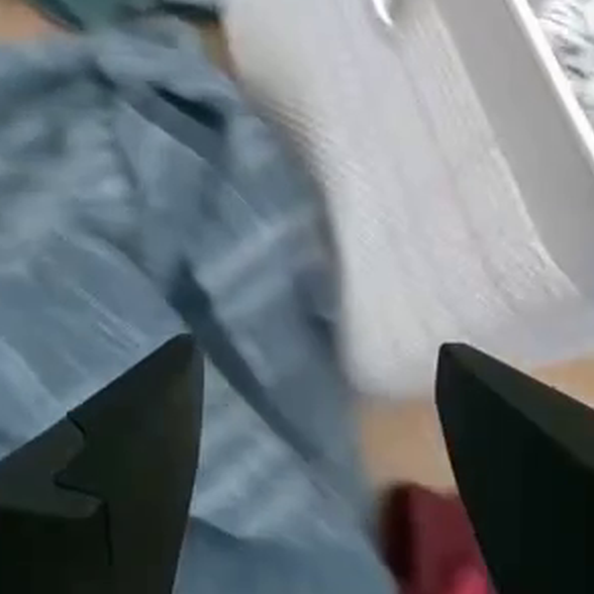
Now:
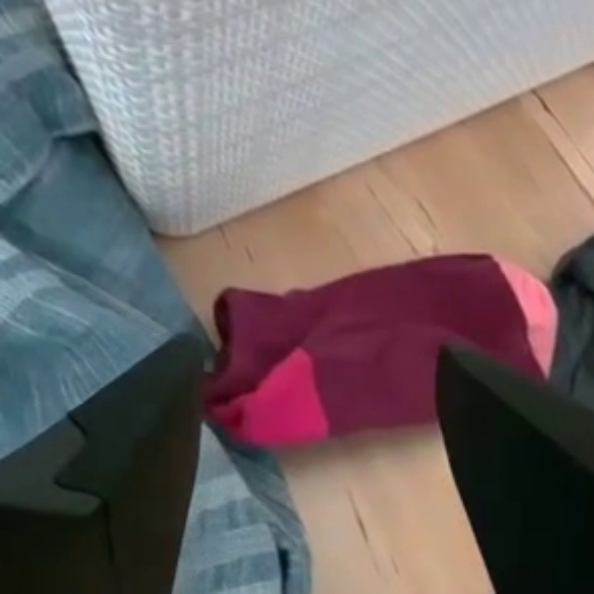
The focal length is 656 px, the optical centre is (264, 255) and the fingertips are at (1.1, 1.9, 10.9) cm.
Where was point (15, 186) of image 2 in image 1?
[281, 372]
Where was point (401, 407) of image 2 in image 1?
out of view
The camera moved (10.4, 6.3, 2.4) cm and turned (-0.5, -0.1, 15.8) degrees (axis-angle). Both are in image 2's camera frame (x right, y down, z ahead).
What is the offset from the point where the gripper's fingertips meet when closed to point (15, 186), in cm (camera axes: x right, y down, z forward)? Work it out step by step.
Same point in image 1: (281, 372)
Lens distortion: small
Without the rotation = (281, 372) rotated by (0.5, 0.1, -15.8) degrees = (312, 357)
Disparity in x = 312 - 15 = 297 px
Pixels from centre = 312 - 264 = 48 px
Depth = (focal length * move right - pixels from centre * move ahead) / disparity = (656 * 10.4 - 48 * 2.4) / 297 = (6822.4 - 115.2) / 297 = 6707.2 / 297 = 22.6 cm
Right of the camera = (x - centre x) * depth / focal length = (15 - 264) * 22.6 / 656 = -8.6 cm
Down from the camera = (y - centre y) * depth / focal length = (186 - 255) * 22.6 / 656 = -2.4 cm
From the fingertips = (right, down, depth) - fingertips = (-8.6, -2.4, 22.6) - (1.1, 1.9, 10.9) = (-9.7, -4.3, 11.7) cm
Between the fingers? no
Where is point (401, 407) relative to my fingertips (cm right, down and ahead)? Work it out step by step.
Same point in image 1: out of view, so can't triangulate
Estimated depth ~ 24.5 cm
Right of the camera = (x - centre x) * depth / focal length = (401 - 264) * 24.5 / 656 = 5.1 cm
Down from the camera = (y - centre y) * depth / focal length = (407 - 255) * 24.5 / 656 = 5.7 cm
From the fingertips = (right, down, depth) - fingertips = (5.1, 5.7, 24.5) - (1.1, 1.9, 10.9) = (4.0, 3.8, 13.6) cm
Between the fingers? no
